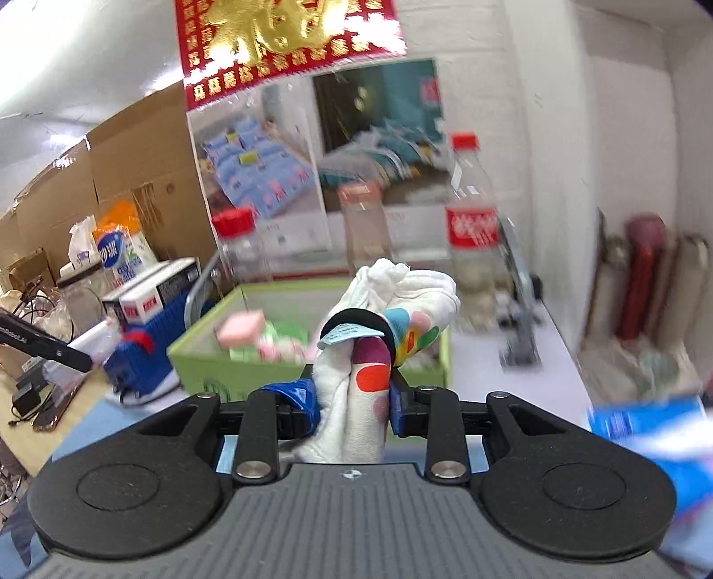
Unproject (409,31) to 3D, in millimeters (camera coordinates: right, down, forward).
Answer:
(80, -371, 362)

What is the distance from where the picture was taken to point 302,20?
1.213ft

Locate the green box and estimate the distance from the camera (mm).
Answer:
(200, 356), 292 mm

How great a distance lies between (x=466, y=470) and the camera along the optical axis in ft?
0.18

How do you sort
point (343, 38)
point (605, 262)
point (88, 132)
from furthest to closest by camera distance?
point (88, 132), point (605, 262), point (343, 38)

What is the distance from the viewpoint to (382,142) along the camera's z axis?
17.41 inches

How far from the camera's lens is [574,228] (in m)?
0.30

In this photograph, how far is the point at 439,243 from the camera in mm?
430

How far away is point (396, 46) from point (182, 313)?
50.9 centimetres

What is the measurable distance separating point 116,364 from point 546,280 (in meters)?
0.61

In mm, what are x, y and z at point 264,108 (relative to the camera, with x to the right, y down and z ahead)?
(-134, -278, 437)

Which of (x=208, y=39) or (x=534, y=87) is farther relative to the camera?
(x=208, y=39)

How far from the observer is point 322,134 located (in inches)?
17.59

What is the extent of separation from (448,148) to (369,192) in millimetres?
165

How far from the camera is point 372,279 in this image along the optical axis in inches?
5.90

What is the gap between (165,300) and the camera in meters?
0.44

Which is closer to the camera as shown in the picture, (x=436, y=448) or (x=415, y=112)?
(x=436, y=448)

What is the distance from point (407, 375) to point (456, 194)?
0.21 metres

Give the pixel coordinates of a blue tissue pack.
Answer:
[646, 423]
